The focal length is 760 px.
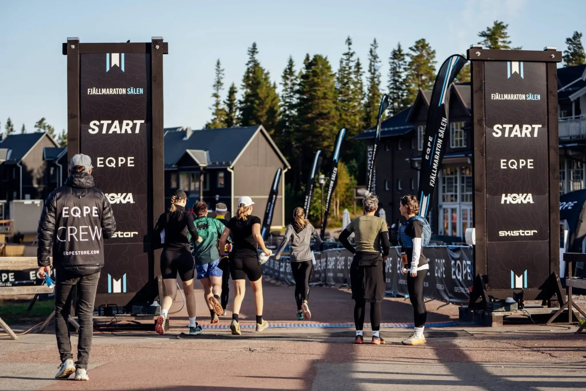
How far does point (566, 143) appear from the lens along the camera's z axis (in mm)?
38656

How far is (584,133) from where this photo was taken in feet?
125

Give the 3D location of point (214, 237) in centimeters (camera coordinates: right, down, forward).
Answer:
(-124, 65, 1205)

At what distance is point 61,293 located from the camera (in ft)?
23.7

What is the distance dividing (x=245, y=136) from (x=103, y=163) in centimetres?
6005

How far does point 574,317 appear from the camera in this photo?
1138 cm

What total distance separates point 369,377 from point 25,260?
232 inches

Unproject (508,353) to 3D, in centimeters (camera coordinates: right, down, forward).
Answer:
(247, 181, 877)

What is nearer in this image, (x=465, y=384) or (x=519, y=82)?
(x=465, y=384)

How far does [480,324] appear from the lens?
11492mm

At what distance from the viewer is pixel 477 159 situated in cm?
1155

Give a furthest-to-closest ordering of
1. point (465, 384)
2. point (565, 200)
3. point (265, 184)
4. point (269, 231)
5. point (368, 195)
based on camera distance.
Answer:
point (265, 184), point (269, 231), point (565, 200), point (368, 195), point (465, 384)

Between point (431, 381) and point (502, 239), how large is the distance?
5.07 metres

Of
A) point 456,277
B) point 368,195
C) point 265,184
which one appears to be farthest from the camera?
point 265,184

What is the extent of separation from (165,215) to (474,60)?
5141 mm

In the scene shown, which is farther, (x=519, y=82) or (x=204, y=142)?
(x=204, y=142)

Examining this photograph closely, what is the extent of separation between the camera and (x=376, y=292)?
9656 millimetres

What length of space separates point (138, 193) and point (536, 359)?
5716 mm

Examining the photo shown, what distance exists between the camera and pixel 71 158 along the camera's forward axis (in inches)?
305

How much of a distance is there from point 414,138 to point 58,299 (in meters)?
48.5

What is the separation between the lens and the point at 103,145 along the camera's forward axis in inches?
421

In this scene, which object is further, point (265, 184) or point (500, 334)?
point (265, 184)

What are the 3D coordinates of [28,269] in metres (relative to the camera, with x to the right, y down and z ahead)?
(-6.96, 1.95, 20.11)
